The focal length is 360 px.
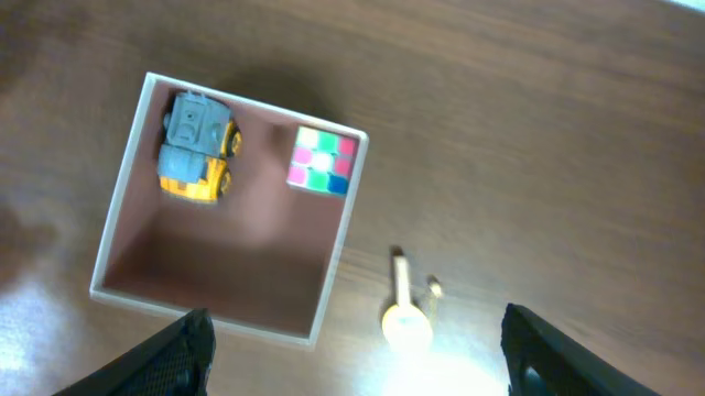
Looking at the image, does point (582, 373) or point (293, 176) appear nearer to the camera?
point (582, 373)

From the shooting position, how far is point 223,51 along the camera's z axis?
392mm

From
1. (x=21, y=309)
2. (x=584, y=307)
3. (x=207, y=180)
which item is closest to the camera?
(x=207, y=180)

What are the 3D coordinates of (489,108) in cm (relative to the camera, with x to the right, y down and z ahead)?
(16.5, -10.4, 41.8)

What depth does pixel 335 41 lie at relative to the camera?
15.87 inches

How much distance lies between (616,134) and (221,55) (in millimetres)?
474

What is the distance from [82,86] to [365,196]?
328 millimetres

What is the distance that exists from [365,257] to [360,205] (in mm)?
60

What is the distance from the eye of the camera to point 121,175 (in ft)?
0.990

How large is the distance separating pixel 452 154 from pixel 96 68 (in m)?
0.403

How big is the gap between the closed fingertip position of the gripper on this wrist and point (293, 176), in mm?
258

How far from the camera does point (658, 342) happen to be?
0.435 meters

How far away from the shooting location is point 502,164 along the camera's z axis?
41.9 cm

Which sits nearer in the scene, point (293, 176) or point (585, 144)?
point (293, 176)

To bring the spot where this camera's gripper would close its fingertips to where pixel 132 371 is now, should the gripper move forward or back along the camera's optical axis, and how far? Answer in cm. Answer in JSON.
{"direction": "back", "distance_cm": 2.9}

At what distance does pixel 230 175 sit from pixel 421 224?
0.220 meters

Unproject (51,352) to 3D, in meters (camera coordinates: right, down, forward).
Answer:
(-0.317, 0.166, 0.376)

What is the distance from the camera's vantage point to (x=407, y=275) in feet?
1.338

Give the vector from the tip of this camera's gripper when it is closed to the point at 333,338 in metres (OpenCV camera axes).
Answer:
(-0.018, 0.125, 0.307)

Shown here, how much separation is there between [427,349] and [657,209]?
13.01 inches

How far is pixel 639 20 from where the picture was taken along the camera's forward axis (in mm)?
434

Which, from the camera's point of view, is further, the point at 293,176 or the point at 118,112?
the point at 118,112

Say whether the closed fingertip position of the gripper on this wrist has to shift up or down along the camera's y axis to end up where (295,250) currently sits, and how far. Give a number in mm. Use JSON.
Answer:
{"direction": "down", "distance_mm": 25}

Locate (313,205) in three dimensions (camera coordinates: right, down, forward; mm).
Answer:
(-40, 9, 399)

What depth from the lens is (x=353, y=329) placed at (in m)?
0.404

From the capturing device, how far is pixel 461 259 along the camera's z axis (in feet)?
1.358

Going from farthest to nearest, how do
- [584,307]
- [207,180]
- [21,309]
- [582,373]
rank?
[584,307]
[21,309]
[207,180]
[582,373]
